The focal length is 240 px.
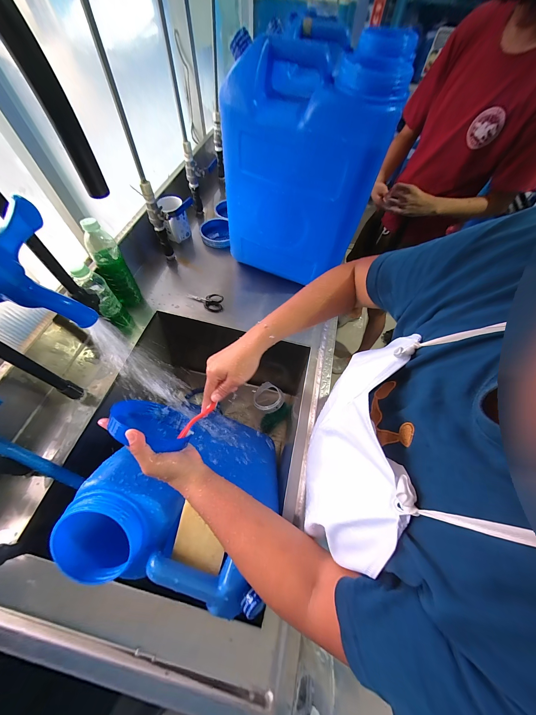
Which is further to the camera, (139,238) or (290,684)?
(139,238)

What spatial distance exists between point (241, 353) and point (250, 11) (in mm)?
1876

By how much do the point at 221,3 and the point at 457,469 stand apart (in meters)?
1.737

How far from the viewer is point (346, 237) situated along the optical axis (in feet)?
1.831

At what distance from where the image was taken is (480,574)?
137 mm

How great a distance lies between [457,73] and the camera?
0.687 meters

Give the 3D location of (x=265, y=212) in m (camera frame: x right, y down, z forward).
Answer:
(-0.007, -0.337, 0.551)

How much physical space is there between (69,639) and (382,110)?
935 millimetres

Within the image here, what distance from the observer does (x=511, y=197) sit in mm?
744

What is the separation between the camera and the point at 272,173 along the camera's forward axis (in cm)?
47.9

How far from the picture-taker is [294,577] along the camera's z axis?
0.891 ft

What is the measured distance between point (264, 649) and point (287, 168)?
32.08 inches

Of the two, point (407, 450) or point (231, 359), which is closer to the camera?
point (407, 450)

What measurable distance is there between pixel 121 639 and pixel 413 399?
1.735 feet

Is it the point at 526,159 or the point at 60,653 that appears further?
the point at 526,159

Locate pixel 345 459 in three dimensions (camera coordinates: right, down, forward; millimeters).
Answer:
(89, 117, 271)

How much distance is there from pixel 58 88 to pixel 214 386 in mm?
324

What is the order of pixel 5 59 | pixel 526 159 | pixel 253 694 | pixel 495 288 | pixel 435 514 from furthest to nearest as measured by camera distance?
pixel 526 159 > pixel 5 59 > pixel 253 694 > pixel 495 288 > pixel 435 514

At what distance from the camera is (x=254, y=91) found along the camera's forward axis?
415 millimetres

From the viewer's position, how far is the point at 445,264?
0.240 meters

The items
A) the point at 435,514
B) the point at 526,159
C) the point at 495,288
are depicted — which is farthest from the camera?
the point at 526,159

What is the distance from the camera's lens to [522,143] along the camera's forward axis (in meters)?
0.639

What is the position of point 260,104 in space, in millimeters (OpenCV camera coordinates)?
(-13, -452, 422)
